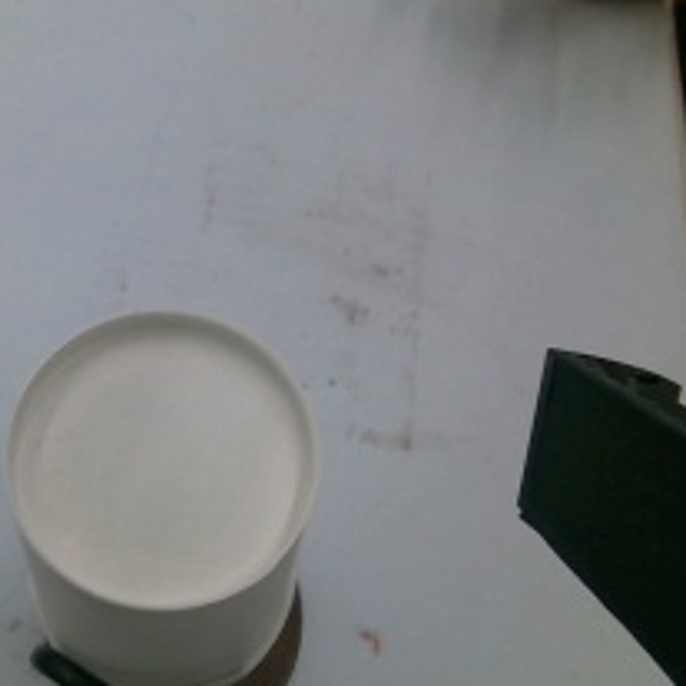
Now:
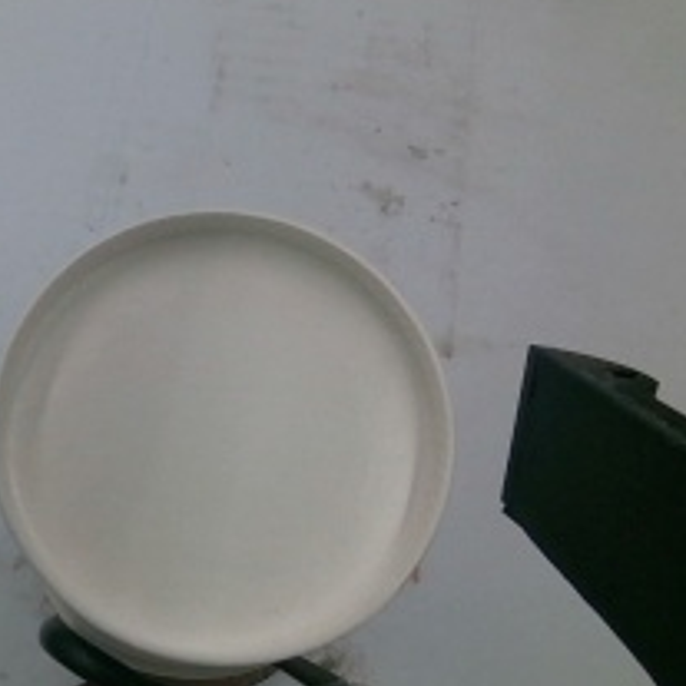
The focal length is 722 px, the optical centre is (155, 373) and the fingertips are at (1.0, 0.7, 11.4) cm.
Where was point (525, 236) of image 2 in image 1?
[475, 345]
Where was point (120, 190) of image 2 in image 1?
[121, 296]
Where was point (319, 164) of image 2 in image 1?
[295, 278]
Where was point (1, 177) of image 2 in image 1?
[18, 282]
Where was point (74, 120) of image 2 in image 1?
[83, 237]
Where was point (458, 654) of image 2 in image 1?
out of view
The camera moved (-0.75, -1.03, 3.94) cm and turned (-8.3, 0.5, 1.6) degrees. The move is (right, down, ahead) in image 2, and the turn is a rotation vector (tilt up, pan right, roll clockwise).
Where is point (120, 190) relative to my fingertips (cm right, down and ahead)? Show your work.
Match in image 1: (121, 296)
Lens distortion: small, but the point shifts too little to triangulate reliably
Depth ≈ 32.9 cm
Right of the camera = (x − centre x) × depth ÷ focal length = (120 − 155) × 32.9 ÷ 722 = -1.6 cm
Down from the camera = (y − centre y) × depth ÷ focal length = (190 − 373) × 32.9 ÷ 722 = -8.3 cm
From the fingertips = (right, down, depth) − fingertips = (-1.6, -8.3, 32.9) − (1.0, 0.7, 11.4) = (-2.6, -9.0, 21.5) cm
Between the fingers? no
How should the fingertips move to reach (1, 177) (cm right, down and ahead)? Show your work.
Match in image 1: (18, 282)
Lens distortion: small
Without the rotation = (18, 282) rotated by (8.3, -0.5, -1.6) degrees = (3, 177)
Shift in x = 3 − 1 = 2 px, too small to triangulate
Depth ≈ 33.3 cm
Right of the camera = (x − centre x) × depth ÷ focal length = (1 − 155) × 33.3 ÷ 722 = -7.1 cm
Down from the camera = (y − centre y) × depth ÷ focal length = (177 − 373) × 33.3 ÷ 722 = -9.0 cm
From the fingertips = (right, down, depth) − fingertips = (-7.1, -9.0, 33.3) − (1.0, 0.7, 11.4) = (-8.1, -9.7, 21.9) cm
Between the fingers? no
